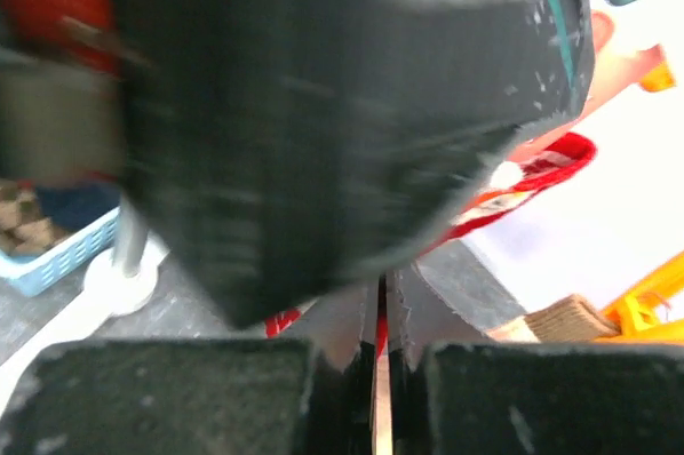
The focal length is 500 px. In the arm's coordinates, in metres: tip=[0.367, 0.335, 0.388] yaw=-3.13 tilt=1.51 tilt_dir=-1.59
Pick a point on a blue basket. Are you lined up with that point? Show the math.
Blue basket: at (33, 272)
Spot straight below the gripper: (192, 437)
Offset right in the image ≈ -0.147 m
Offset up in the image ≈ 0.093 m
Image right, in the arm's axes = (cos(yaw), sin(yaw)) = (cos(-3.13), sin(-3.13)) = (-1.000, -0.012)
Image up, in the arm's axes = (-sin(yaw), cos(yaw)) = (0.012, -1.000)
Move = offset right × image right + offset up × image up = -0.147 × (-1.000, -0.012) + 0.093 × (0.012, -1.000) = (0.148, -0.091) m
Target = tip + move = (0.367, 0.335) + (0.148, -0.091) = (0.515, 0.244) m
Distance to move = √(0.148² + (-0.091)²) = 0.174 m
Lined up (within 0.02 m)? 0.174 ≥ 0.02, so no
